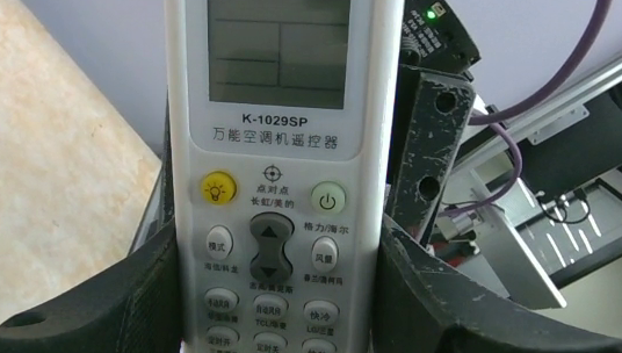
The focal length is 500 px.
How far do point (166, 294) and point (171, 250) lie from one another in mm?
11

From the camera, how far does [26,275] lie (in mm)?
392

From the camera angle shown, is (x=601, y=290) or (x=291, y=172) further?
(x=601, y=290)

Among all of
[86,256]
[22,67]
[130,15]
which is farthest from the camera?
[130,15]

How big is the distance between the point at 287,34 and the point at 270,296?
61 millimetres

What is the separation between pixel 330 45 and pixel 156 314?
6.4 cm

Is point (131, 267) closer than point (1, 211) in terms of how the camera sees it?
Yes

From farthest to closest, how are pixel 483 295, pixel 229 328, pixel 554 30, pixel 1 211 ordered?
pixel 554 30 > pixel 1 211 > pixel 229 328 > pixel 483 295

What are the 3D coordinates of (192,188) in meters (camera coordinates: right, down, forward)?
(-0.027, 0.003, 0.114)

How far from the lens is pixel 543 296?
1034mm

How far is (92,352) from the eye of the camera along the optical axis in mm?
64

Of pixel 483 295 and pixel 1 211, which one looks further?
pixel 1 211

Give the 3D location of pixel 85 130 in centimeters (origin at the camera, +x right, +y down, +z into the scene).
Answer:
(-27.7, -5.6, 59.5)

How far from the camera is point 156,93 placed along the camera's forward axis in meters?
0.746

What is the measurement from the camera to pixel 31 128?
50.3cm

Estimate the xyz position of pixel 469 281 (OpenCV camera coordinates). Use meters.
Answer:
(0.030, 0.020, 0.097)

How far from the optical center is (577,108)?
3.119 ft

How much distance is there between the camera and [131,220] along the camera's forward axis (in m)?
0.583

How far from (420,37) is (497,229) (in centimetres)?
88.1

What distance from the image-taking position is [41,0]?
0.665 metres

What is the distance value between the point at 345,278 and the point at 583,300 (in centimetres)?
536.5

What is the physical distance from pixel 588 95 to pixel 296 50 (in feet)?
2.897

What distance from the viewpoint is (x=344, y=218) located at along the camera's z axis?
0.370 ft
